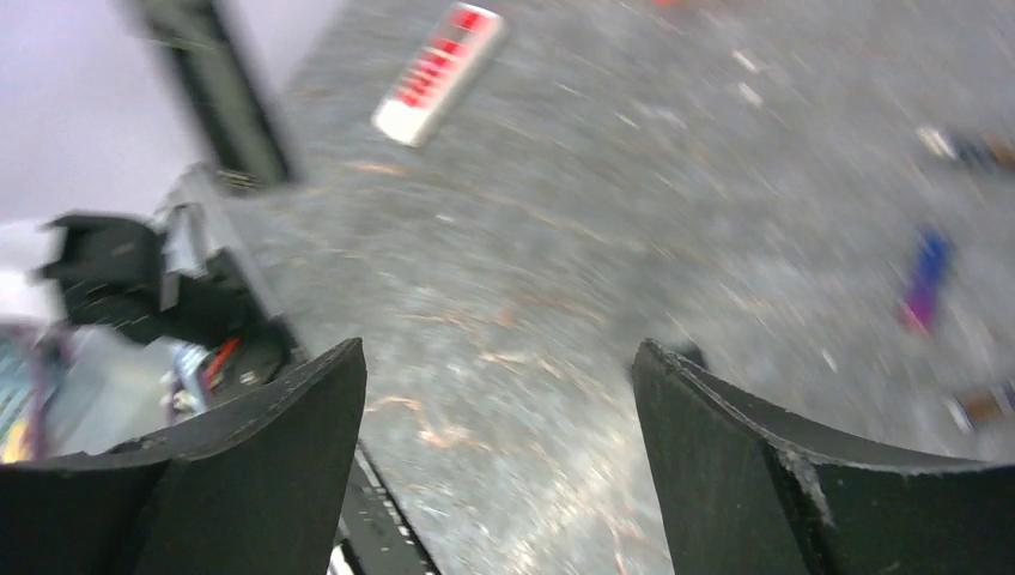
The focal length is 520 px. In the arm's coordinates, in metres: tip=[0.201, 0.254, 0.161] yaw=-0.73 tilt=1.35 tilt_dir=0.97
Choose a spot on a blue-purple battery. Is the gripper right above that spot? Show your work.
Blue-purple battery: at (935, 246)
Where the gripper would land: (648, 426)
Offset right in the image: about 0.137 m
Offset up in the image: about 0.063 m
Image right, in the arm's axes = (cos(yaw), sin(yaw)) = (cos(-0.73), sin(-0.73)) = (0.745, -0.667)
Image up, in the arm's axes = (-sin(yaw), cos(yaw)) = (0.667, 0.745)
Move = offset right * image right + offset up * image up = 0.137 * (0.745, -0.667) + 0.063 * (0.667, 0.745) = (0.144, -0.044) m
Target = tip + move = (0.201, 0.254) + (0.144, -0.044) = (0.345, 0.210) m
Length of the move = sqrt(0.144^2 + (-0.044)^2) = 0.151 m
Lined up (within 0.02 m)? 0.151 >= 0.02, so no
